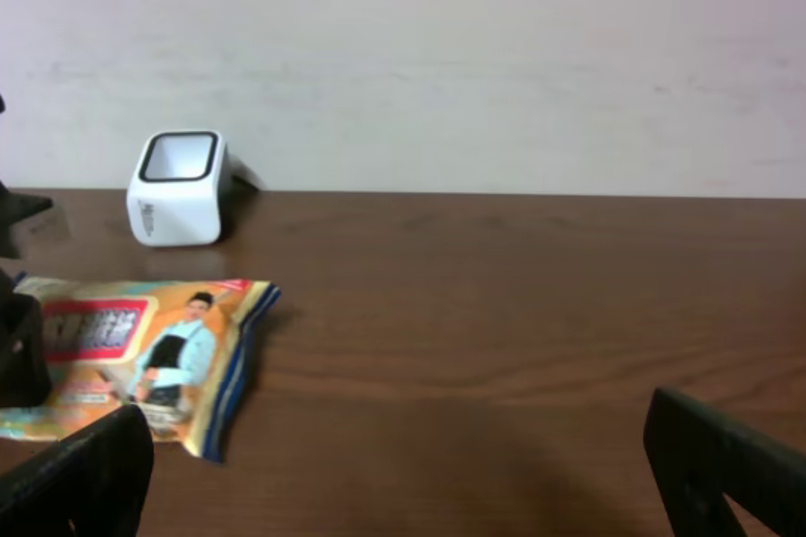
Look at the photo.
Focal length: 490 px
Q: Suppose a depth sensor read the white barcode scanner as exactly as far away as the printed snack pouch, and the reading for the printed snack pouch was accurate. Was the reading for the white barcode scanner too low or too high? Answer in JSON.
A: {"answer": "too low"}
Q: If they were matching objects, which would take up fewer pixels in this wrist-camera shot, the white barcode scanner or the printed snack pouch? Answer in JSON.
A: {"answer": "the white barcode scanner"}
